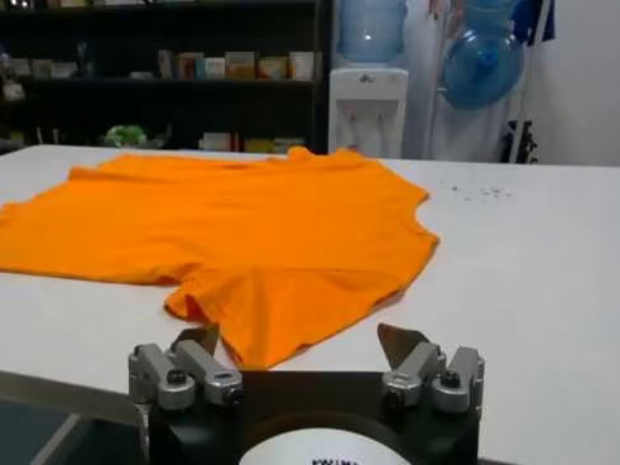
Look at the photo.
What is the distance between the camera and the surface at (542,37)? -> Approximately 58.8 inches.
What's the distance to the surface at (198,167) from the camera position? -> Approximately 28.1 inches.
Tell me the distance between the camera and the surface at (20,85). -> Approximately 74.2 inches.
The surface at (392,279) from the surface at (173,216), distance? -> Approximately 11.5 inches.
depth from camera for the surface at (392,279) -> Approximately 14.7 inches.
Need to know if the surface at (68,315) is further from the camera than the surface at (220,132). (Y/N) -> N.
